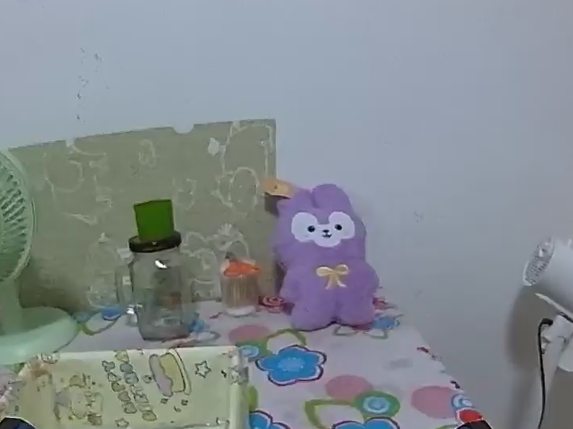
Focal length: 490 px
To spot the box at (x=143, y=427) near the end of an edge-to-edge sweep of the photo, should the sweep begin at the left or right edge? right
In a horizontally flipped, selfie-style version of this photo, is the box at (x=143, y=427) on the right or left? right
